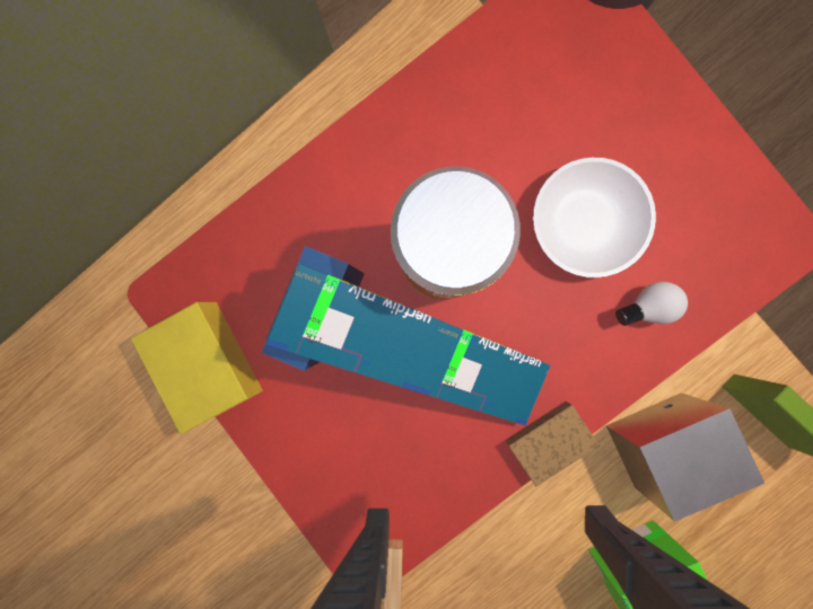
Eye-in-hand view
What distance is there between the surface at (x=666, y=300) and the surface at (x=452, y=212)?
190mm

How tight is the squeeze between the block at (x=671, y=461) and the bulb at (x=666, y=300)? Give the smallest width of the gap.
59mm

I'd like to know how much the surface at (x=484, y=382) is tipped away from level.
24°

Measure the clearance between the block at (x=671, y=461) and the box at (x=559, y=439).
15mm

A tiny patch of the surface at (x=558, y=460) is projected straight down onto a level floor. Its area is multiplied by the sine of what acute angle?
90°

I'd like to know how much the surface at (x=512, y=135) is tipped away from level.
0°

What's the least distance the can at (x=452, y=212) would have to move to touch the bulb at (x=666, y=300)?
105mm

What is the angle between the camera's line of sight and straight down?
2°

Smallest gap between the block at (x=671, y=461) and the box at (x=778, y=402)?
30mm

